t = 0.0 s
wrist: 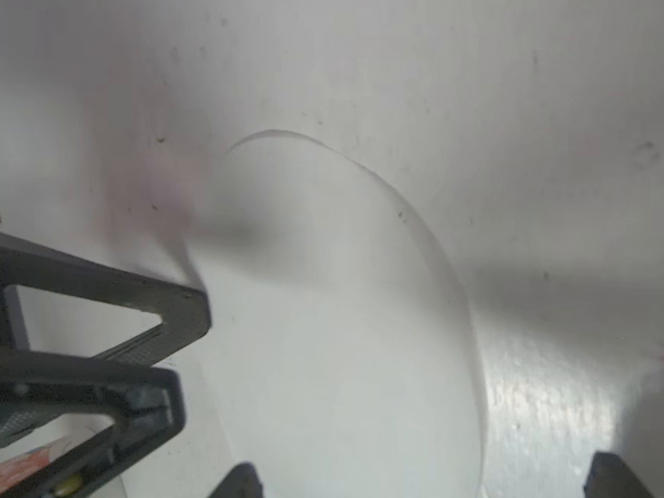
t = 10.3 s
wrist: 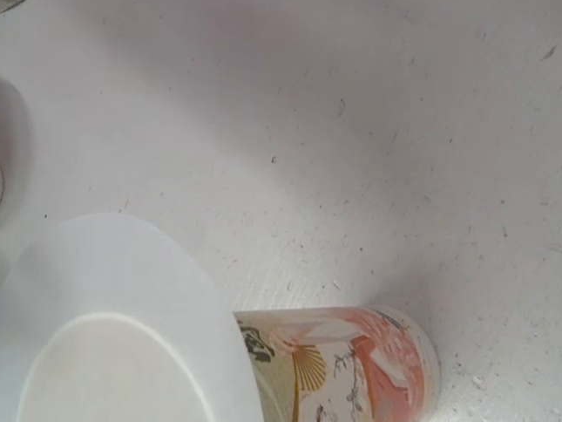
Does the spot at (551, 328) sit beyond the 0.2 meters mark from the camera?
yes
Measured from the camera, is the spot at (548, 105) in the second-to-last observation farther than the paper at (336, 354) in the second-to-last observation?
no
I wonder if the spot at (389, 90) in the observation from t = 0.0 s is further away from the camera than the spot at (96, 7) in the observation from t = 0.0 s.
no
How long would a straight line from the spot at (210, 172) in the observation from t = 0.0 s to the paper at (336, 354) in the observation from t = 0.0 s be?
About 0.066 meters.
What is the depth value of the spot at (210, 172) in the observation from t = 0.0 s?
It's 0.165 meters away.
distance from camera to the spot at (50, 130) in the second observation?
Depth: 0.433 meters.
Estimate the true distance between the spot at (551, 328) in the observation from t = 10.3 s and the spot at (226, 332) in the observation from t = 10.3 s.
Around 0.183 meters, point to point.
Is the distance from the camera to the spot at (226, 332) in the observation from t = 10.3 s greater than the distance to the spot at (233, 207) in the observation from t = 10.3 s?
no
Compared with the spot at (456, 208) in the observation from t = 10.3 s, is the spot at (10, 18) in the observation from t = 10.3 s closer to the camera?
no
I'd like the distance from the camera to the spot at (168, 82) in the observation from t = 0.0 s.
Somewhere near 0.170 meters.
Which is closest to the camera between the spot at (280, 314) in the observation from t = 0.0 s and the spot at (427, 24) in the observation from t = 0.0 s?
Pretty sure it's the spot at (427, 24) in the observation from t = 0.0 s.
